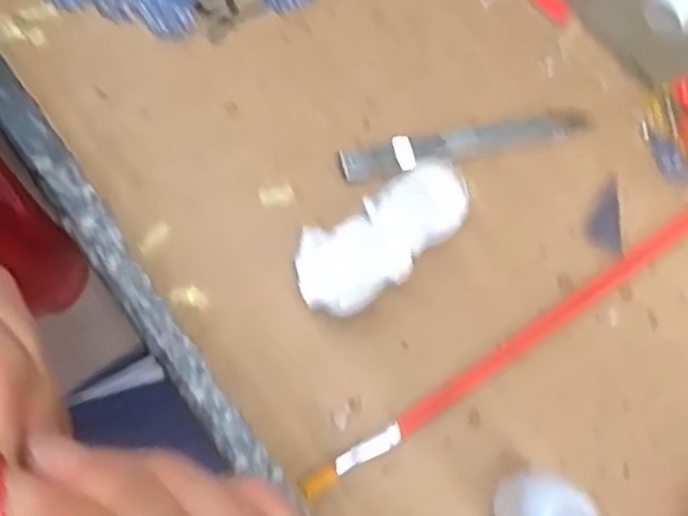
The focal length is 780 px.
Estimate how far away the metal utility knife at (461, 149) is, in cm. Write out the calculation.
Edges: (339, 169), (584, 113)
True size across the line of sight ≈ 13.1 cm
Apparent size = √((584 − 339)² + (169 − 113)²) = 251 px
Depth = focal length × true size ÷ apparent size = 780 × 13.1 ÷ 251 = 40.7 cm
